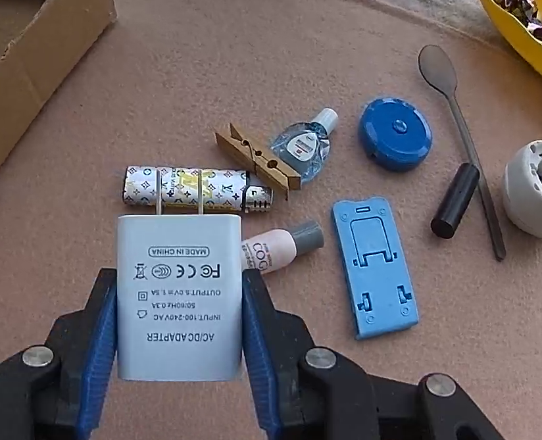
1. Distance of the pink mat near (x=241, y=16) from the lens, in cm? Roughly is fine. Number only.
29
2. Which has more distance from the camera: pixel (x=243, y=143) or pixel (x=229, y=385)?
pixel (x=243, y=143)
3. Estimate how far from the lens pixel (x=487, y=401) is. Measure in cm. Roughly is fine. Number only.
21
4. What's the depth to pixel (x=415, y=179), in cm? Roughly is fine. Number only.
25
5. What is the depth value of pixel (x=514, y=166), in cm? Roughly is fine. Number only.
23
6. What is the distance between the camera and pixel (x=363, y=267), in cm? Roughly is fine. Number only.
22
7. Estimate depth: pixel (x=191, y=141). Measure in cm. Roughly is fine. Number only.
24
